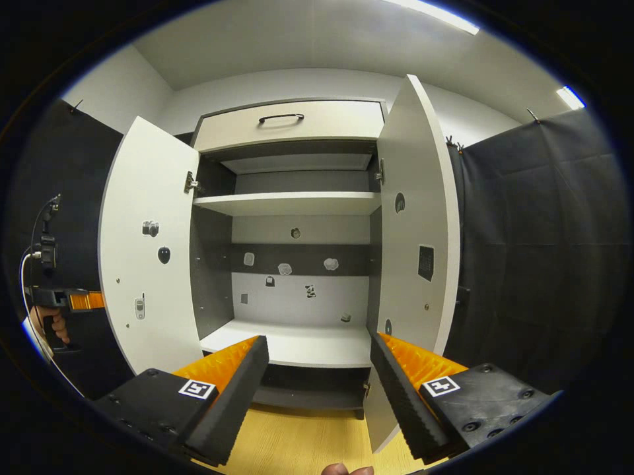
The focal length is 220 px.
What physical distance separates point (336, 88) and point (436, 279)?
1463 mm

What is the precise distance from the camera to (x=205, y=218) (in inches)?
22.44

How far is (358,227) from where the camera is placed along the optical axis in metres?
0.740

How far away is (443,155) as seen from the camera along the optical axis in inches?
6.96

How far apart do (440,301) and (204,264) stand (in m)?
0.602

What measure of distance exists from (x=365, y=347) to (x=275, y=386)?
1.128ft

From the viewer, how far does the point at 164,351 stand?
1.090 ft

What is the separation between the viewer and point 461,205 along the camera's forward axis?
0.974m

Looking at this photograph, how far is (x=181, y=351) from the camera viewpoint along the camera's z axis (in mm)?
390

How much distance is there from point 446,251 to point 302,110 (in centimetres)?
50.5

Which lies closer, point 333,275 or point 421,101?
point 421,101

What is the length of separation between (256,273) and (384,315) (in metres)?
0.511

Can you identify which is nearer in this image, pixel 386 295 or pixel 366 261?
pixel 386 295

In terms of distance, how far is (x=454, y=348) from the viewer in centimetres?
84.5

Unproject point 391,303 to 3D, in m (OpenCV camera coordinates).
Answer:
(0.135, 0.135, 0.349)

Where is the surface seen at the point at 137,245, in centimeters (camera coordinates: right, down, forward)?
(-36.2, 1.4, 31.4)

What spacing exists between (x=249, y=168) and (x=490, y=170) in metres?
1.160

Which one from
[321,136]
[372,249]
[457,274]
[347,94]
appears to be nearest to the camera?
[457,274]

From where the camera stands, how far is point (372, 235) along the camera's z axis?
25.86 inches

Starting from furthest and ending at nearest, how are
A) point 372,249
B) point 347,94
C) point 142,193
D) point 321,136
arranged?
point 347,94, point 372,249, point 321,136, point 142,193

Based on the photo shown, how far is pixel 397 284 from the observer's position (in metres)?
0.330

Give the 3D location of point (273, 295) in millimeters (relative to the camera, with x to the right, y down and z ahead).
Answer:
(-160, 242, 747)

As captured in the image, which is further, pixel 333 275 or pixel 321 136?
pixel 333 275
